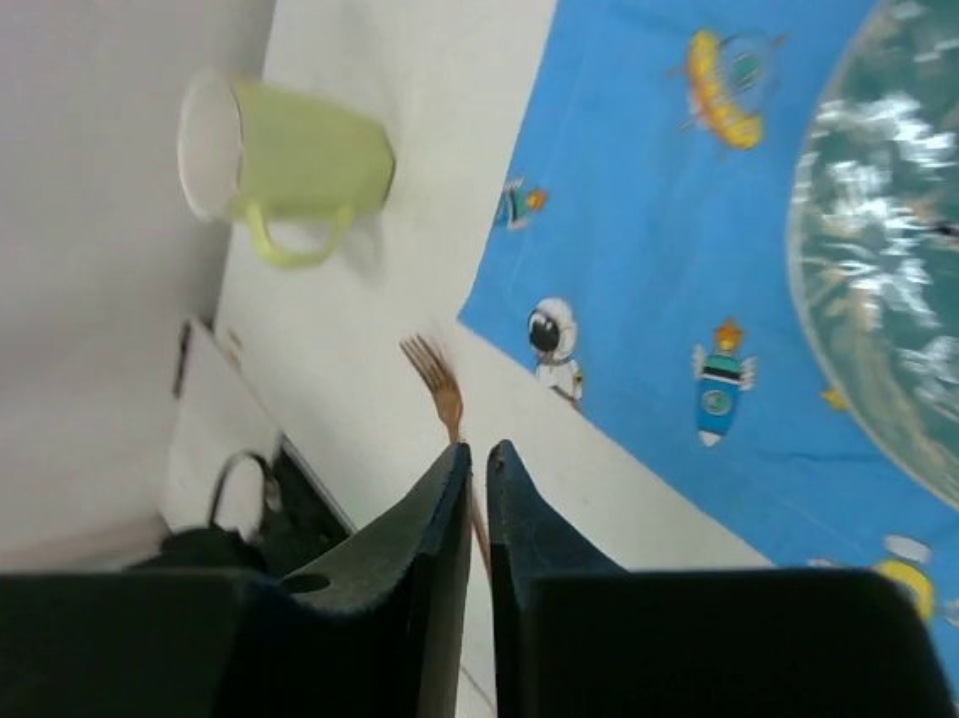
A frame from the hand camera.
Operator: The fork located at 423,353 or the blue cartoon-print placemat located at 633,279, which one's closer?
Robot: The blue cartoon-print placemat, it seems.
